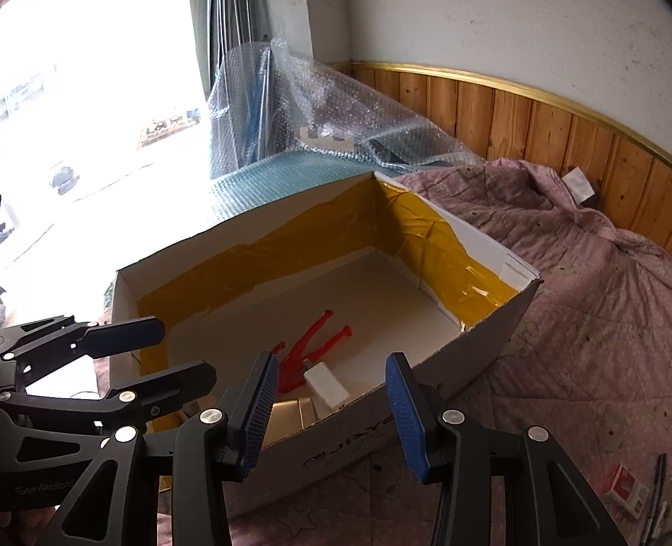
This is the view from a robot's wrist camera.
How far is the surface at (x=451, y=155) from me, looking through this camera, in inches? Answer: Somewhere near 22.2in.
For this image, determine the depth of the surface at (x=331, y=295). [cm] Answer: Looks like 35.2cm.
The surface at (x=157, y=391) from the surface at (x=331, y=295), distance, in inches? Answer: Straight line: 10.1in.
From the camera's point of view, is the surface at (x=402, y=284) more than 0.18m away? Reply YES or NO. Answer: YES
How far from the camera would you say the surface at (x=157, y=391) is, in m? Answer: I'd estimate 0.106m.
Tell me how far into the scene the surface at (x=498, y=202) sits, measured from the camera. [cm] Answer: The depth is 47.7cm.
